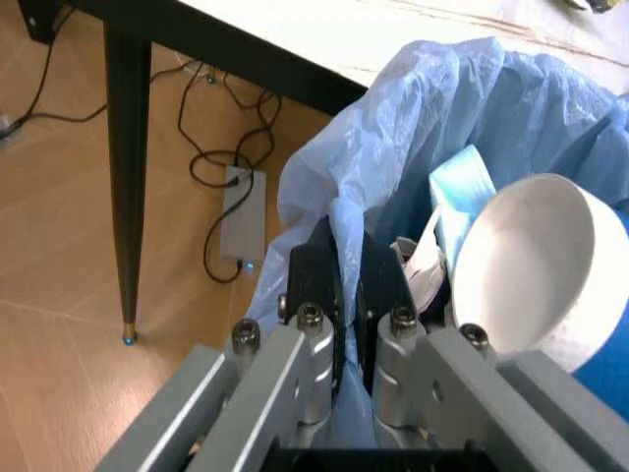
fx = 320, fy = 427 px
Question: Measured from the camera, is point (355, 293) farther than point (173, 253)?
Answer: No.

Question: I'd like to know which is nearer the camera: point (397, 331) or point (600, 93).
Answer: Point (397, 331).

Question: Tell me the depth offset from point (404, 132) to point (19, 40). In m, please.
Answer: 0.870 meters.

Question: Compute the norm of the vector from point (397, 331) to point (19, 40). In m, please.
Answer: 1.429 meters.

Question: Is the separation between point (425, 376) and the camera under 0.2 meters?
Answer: Yes.

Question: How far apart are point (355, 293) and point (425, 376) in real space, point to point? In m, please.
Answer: 0.032 meters.

